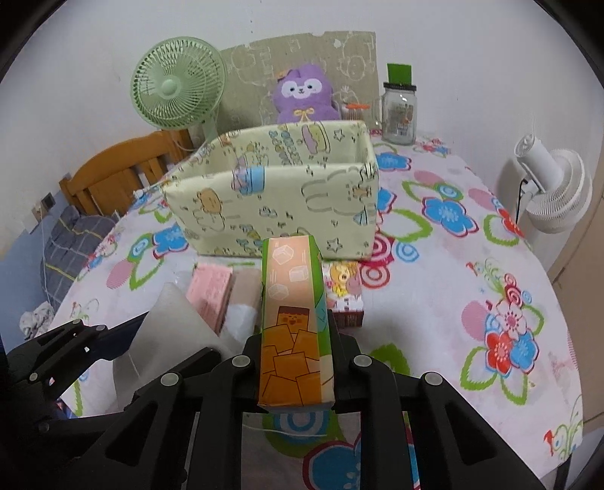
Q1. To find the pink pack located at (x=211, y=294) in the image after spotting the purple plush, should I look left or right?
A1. left

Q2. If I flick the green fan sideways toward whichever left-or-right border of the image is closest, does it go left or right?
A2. left

